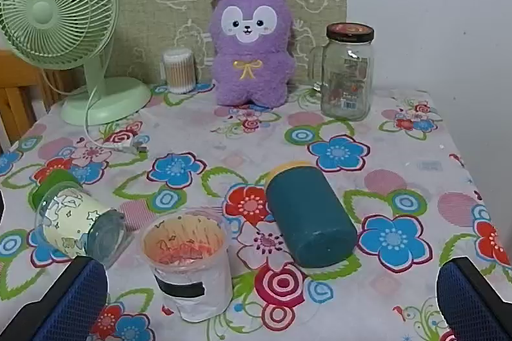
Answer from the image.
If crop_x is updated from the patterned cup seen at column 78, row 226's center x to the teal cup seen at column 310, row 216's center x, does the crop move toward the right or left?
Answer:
right
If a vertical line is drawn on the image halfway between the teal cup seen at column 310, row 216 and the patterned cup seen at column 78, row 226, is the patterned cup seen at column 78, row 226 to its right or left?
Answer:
left
